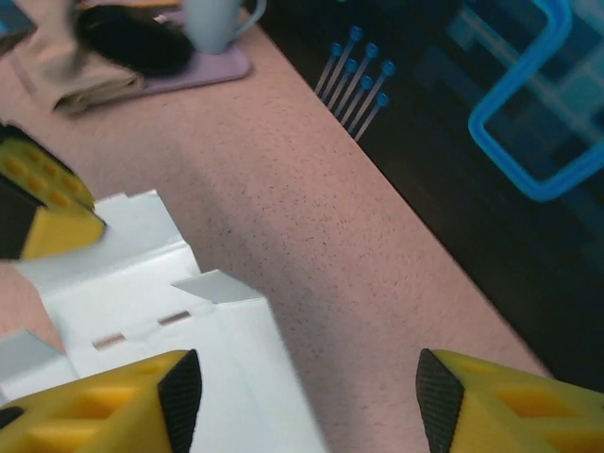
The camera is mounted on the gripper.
1. is the spot at pixel (472, 129) closer than 40 inches to the camera
(yes/no)
yes
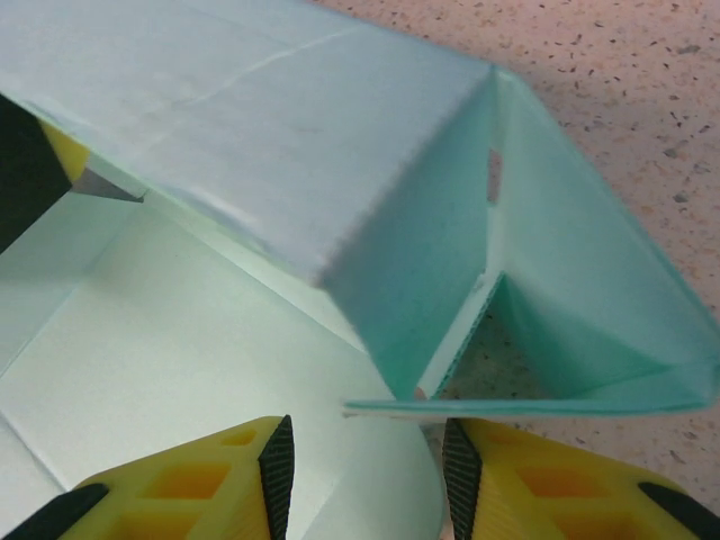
2. is the spot at pixel (460, 512) closer than 7 inches to the camera
(yes/no)
yes
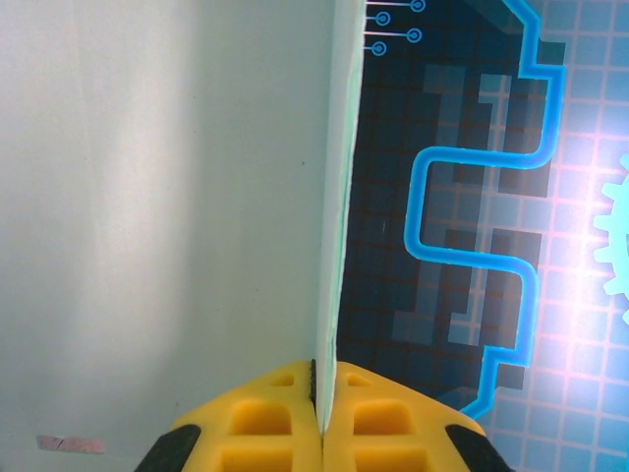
3. is the spot at pixel (372, 186) closer than 30 inches to the camera
(yes/no)
yes
